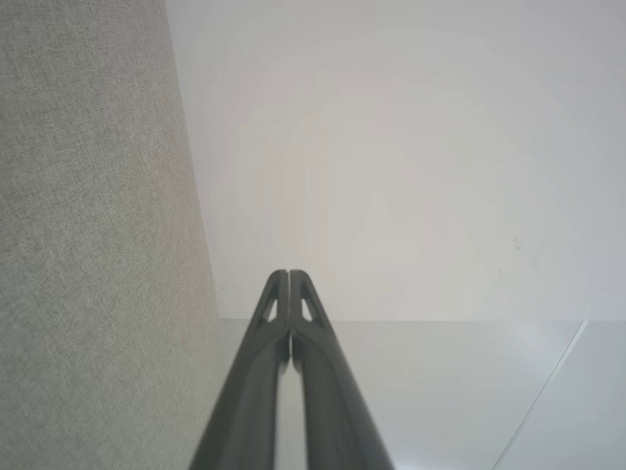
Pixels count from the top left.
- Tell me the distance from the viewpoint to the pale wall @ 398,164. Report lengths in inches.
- about 22.5 inches
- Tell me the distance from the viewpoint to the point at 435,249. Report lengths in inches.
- about 25.1 inches
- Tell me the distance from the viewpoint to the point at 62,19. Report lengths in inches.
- about 6.5 inches
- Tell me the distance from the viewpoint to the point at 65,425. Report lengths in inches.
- about 7.0 inches
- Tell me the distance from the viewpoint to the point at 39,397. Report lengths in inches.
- about 6.2 inches
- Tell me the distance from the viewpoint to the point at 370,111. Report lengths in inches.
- about 21.0 inches
